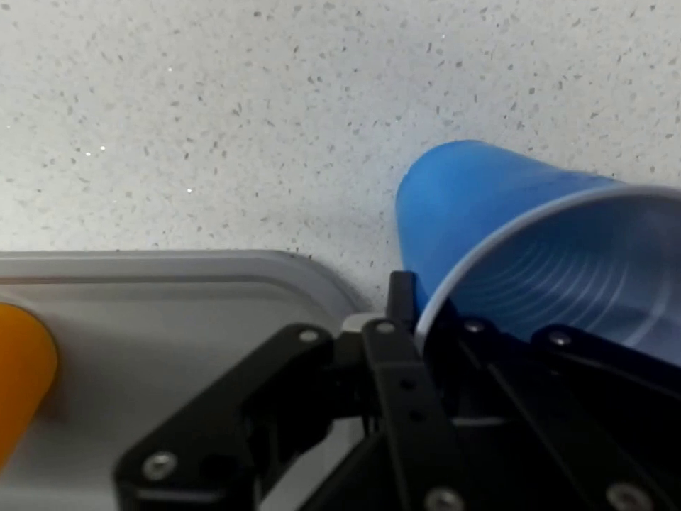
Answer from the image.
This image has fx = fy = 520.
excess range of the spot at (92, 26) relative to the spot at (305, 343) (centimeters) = 8.7
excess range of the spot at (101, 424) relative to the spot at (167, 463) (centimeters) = 19.1
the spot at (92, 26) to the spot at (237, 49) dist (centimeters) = 5.9
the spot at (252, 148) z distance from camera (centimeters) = 23.0
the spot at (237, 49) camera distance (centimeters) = 21.4
